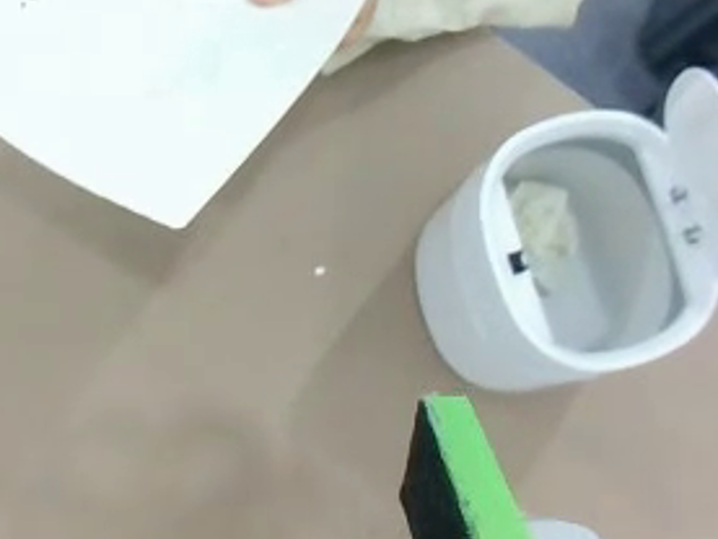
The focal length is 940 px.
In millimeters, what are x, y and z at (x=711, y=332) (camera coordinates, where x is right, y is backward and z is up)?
(248, -632, -47)

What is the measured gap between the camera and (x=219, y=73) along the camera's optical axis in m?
0.452

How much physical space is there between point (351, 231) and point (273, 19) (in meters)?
0.162

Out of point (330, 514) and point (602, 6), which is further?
point (602, 6)

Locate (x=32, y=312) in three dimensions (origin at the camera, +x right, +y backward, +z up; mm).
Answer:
(-195, -542, -27)

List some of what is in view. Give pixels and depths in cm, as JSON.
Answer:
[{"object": "white bin", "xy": [561, 247], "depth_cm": 59.7}]

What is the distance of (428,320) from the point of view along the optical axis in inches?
22.75

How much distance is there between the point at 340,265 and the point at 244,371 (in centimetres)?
8.9

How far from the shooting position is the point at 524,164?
0.544 metres

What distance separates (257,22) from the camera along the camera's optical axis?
47.4 cm

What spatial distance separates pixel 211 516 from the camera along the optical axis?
54.0 centimetres

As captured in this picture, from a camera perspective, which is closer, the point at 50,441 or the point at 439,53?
the point at 50,441

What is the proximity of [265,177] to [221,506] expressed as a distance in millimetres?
205

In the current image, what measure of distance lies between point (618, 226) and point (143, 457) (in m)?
0.312

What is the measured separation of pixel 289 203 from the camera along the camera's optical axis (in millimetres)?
589

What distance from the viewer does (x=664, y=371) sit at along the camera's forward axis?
0.618m

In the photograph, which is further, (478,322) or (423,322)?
(423,322)

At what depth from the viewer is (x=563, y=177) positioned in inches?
22.26
